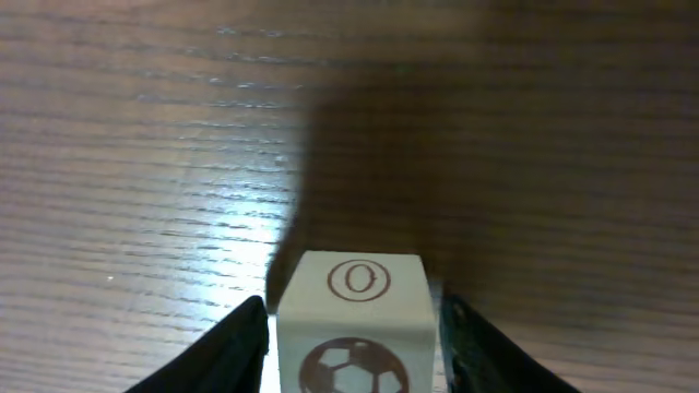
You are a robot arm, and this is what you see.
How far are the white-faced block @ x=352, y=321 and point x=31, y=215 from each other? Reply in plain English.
The actual distance between the white-faced block @ x=352, y=321 and point x=31, y=215 is close to 97 mm.
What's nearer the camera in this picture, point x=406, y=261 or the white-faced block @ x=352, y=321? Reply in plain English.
Of point x=406, y=261 and the white-faced block @ x=352, y=321, the one in front from the camera's view is the white-faced block @ x=352, y=321.
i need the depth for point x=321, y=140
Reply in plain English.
From the viewpoint of this photo, point x=321, y=140 is 87 mm away.
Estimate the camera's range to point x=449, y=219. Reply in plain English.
The distance from the camera to point x=449, y=219 is 89 mm.
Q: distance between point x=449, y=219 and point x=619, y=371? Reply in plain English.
In the real scene, point x=449, y=219 and point x=619, y=371 are separated by 65 mm, point to point.
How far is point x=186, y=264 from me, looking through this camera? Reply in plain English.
Point x=186, y=264 appears at a camera distance of 99 mm.
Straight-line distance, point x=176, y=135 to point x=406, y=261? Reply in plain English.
The actual distance between point x=176, y=135 and point x=406, y=261 is close to 66 mm.
